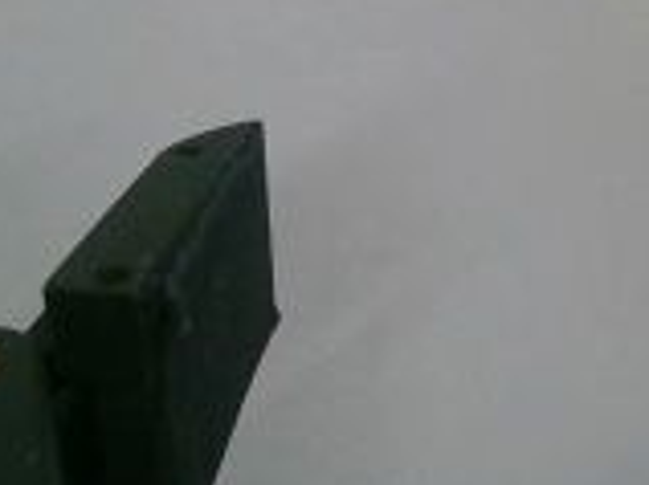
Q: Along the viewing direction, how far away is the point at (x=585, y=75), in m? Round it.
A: Approximately 0.22 m
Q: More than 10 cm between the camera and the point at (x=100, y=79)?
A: Yes
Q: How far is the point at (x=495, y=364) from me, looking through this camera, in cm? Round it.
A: Approximately 18 cm
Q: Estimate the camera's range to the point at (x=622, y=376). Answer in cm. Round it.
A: Approximately 18 cm
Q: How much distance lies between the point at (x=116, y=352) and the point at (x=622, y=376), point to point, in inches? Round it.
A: Approximately 5 in
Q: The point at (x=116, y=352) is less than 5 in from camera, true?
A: Yes
